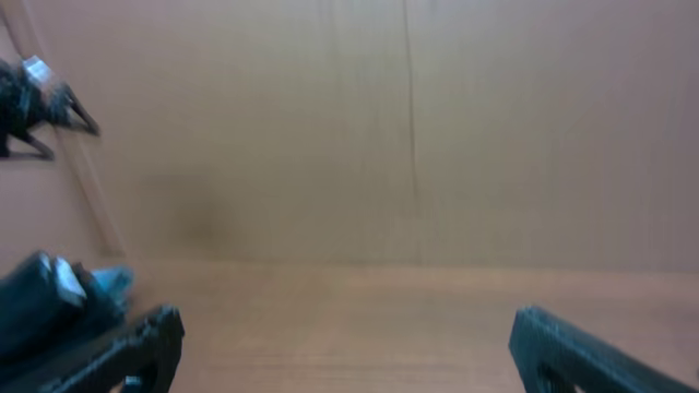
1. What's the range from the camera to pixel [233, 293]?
Approximately 0.762 meters
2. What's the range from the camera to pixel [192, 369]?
Approximately 0.553 meters
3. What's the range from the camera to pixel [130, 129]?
Approximately 0.825 meters
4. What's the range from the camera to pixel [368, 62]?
Approximately 0.637 meters
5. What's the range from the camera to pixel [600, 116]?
Approximately 0.559 meters
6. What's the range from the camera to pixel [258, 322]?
Approximately 0.644 meters
